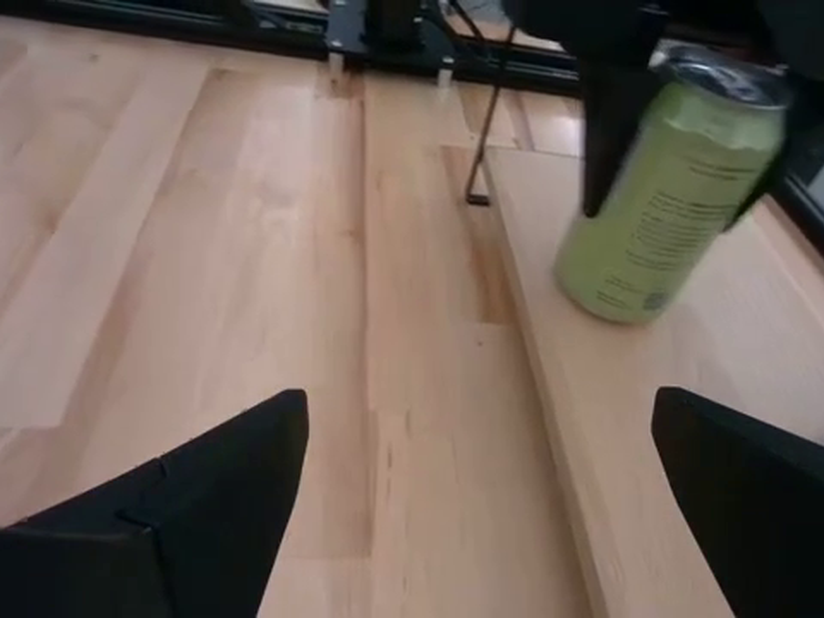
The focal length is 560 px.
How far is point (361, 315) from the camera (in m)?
0.325
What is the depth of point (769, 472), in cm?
7.5
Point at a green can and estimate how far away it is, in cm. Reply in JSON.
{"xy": [708, 143], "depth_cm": 21.6}
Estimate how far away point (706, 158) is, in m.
0.220
